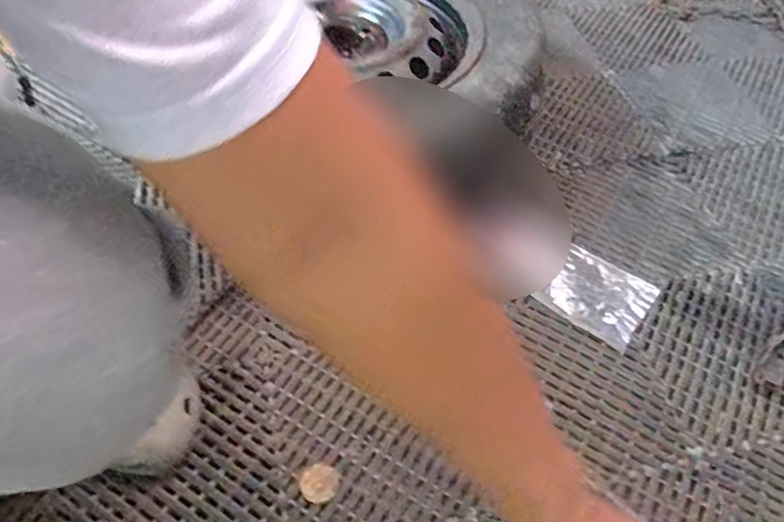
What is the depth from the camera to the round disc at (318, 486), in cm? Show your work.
Edge pixels: (295, 477), (340, 477)
Physical size across the view: about 4.2 cm
Size in the image = 340 - 295 = 45 px
Focal length: about 610 px
Depth = focal length * physical size / size in the image = 610 * 4.2 / 45 = 56.9 cm
